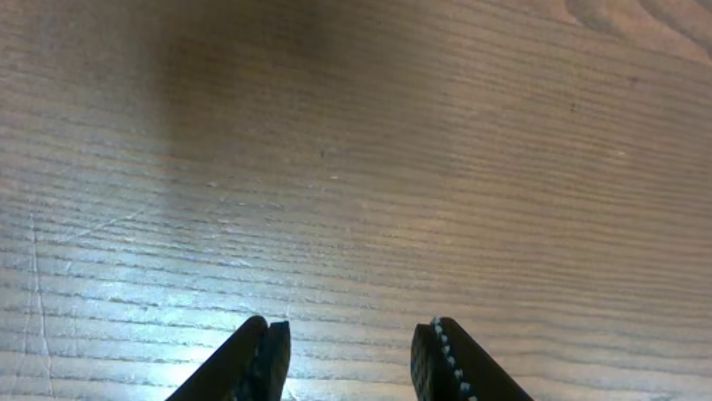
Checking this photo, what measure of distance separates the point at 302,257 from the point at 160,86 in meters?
0.081

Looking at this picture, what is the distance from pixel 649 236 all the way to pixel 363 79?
17.3 centimetres

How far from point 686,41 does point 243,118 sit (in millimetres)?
219

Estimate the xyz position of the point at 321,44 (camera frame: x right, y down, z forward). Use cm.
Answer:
(-1.3, -5.9, 16.8)

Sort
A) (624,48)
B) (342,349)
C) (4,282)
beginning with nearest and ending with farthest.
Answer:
(4,282) → (342,349) → (624,48)

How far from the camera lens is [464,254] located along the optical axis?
0.202 metres

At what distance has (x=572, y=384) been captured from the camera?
23.5 centimetres

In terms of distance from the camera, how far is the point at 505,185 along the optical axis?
0.667ft

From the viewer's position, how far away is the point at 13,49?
139mm

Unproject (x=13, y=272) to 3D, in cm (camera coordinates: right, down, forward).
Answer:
(-11.4, 2.4, 15.0)

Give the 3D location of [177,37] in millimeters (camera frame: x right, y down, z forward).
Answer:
(-61, -56, 153)

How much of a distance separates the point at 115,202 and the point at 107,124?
2.7 centimetres

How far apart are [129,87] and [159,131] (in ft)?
0.056

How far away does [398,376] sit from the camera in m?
0.202

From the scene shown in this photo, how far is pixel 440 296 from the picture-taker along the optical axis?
202mm

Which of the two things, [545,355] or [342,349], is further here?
[545,355]

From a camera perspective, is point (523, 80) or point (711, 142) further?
point (711, 142)

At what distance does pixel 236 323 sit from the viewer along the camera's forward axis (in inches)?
6.91

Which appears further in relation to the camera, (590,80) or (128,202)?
(590,80)

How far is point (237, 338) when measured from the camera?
0.082 m

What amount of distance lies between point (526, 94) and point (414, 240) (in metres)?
0.081

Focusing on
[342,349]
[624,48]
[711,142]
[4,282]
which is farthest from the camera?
[711,142]

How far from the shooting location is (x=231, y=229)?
16.9 cm
